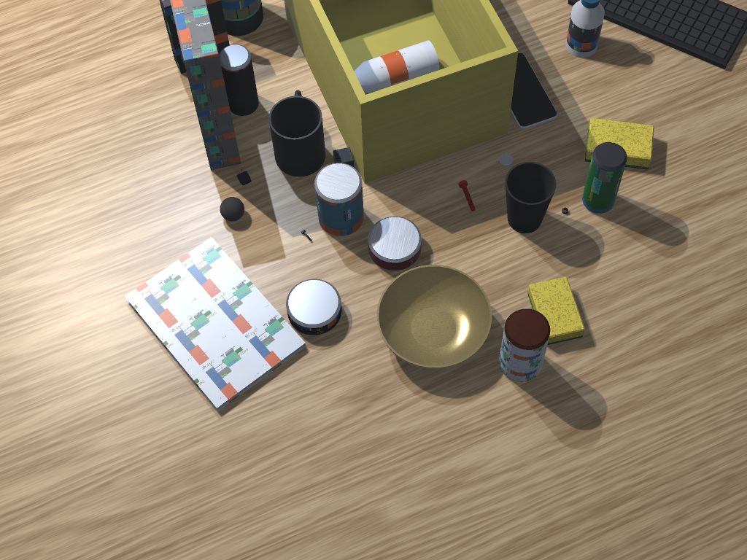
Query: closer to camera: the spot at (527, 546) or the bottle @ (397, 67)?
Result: The spot at (527, 546)
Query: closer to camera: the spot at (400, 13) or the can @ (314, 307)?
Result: The can @ (314, 307)
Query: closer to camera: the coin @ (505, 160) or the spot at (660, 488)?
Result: The spot at (660, 488)
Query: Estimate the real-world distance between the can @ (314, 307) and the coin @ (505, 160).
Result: 0.43 m
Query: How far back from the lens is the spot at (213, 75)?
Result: 1.86 m
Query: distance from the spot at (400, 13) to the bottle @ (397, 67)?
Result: 0.17 m
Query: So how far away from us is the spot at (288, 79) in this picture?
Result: 2.16 m
